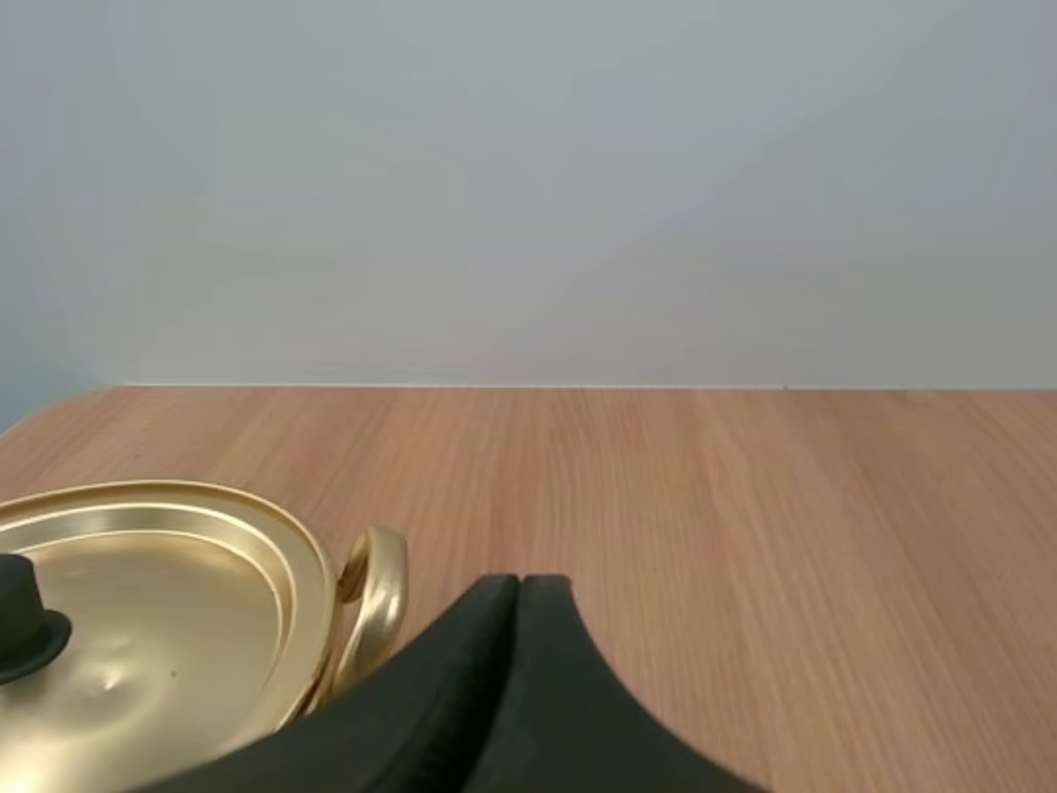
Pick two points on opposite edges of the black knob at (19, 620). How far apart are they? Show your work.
Actual size ≈ 3.2 cm
Endpoints: (19, 555), (19, 678)
Apparent size = 678 - 555 = 123 px
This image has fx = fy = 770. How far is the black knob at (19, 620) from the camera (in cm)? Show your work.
Distance from the camera = focal length * actual size / apparent size = 770 * 3.2 / 123 = 20.0 cm
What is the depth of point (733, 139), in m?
0.425
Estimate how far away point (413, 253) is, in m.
0.455
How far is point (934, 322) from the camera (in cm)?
48.1
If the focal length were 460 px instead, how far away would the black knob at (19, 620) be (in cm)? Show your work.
Distance from the camera = focal length * actual size / apparent size = 460 * 3.2 / 123 = 12.0 cm
